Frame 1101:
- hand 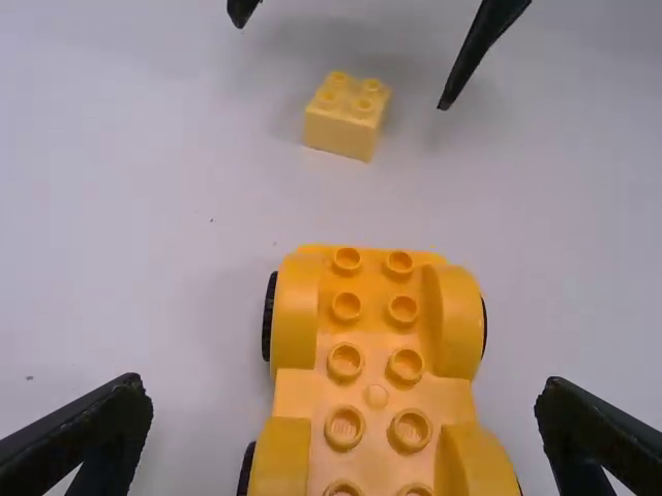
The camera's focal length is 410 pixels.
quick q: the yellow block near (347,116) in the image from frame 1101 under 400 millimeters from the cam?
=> Yep
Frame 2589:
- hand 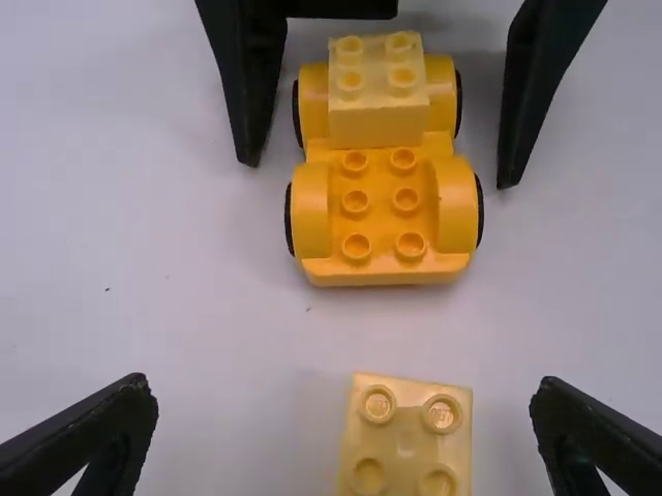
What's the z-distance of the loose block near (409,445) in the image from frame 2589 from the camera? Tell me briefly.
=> 101 millimeters or so.
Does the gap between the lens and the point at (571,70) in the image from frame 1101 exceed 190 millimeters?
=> Yep
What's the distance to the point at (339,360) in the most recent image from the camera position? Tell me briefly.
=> Looks like 131 millimeters.
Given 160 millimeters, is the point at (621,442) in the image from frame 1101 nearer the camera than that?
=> Yep
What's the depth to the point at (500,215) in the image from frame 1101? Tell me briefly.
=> Around 172 millimeters.
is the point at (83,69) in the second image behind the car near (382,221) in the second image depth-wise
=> Yep
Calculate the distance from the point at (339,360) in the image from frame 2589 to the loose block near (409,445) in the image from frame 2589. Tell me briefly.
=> Looks like 38 millimeters.
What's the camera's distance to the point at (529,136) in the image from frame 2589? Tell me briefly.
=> 135 millimeters, roughly.
